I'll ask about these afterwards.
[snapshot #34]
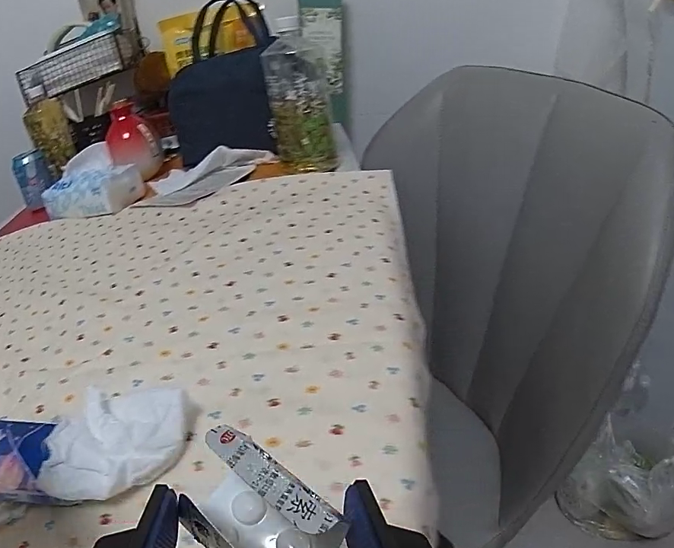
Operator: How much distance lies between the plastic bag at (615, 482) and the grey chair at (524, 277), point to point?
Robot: 593 millimeters
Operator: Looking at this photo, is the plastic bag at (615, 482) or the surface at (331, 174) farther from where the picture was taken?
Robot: the plastic bag at (615, 482)
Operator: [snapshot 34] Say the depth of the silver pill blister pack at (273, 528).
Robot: 119 millimeters
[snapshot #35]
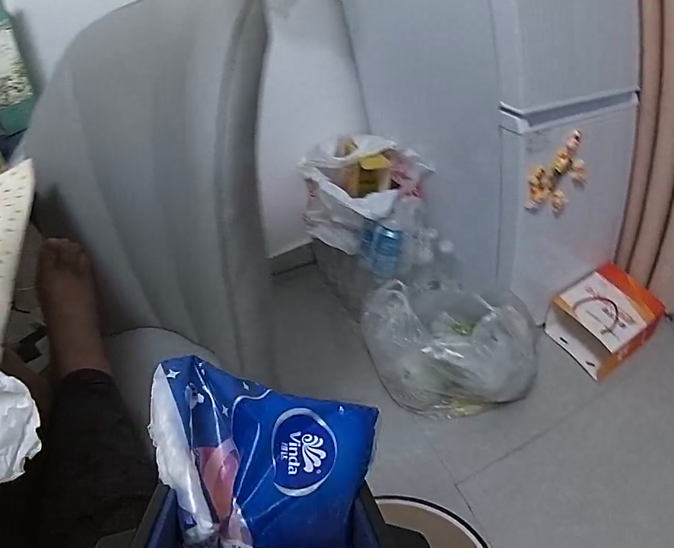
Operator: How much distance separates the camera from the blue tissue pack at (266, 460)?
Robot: 109 millimeters
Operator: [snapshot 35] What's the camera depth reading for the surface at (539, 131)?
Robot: 757 millimeters
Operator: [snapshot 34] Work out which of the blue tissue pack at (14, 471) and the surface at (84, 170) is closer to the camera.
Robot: the blue tissue pack at (14, 471)
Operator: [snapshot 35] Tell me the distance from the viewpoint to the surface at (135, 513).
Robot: 333 millimeters
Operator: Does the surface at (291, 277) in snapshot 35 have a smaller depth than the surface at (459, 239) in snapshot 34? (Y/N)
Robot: N
